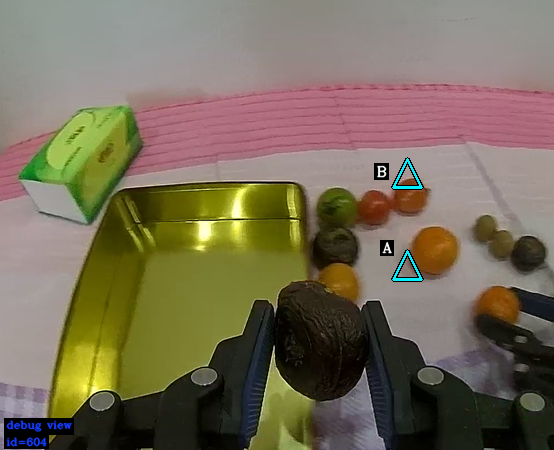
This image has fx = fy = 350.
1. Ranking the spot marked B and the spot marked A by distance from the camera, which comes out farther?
the spot marked B
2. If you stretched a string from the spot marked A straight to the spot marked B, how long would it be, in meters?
approximately 0.118 m
